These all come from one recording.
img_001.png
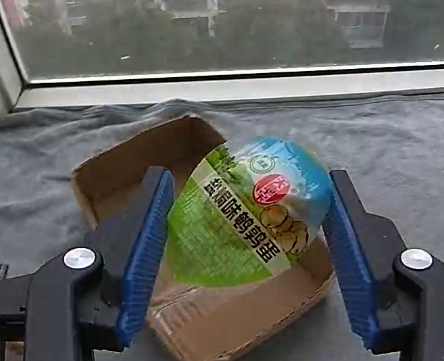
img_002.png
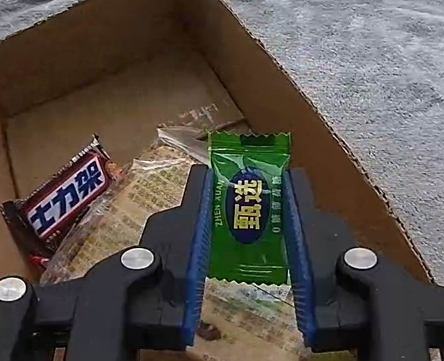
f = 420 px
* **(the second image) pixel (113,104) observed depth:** 10 inches
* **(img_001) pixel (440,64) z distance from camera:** 23 inches
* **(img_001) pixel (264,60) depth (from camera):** 22 inches
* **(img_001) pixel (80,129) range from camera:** 22 inches
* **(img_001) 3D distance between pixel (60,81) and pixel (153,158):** 9 inches
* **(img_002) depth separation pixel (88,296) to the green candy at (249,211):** 2 inches
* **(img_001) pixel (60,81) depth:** 23 inches
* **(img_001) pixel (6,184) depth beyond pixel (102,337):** 18 inches
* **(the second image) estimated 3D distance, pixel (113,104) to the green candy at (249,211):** 7 inches
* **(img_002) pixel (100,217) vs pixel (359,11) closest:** pixel (100,217)
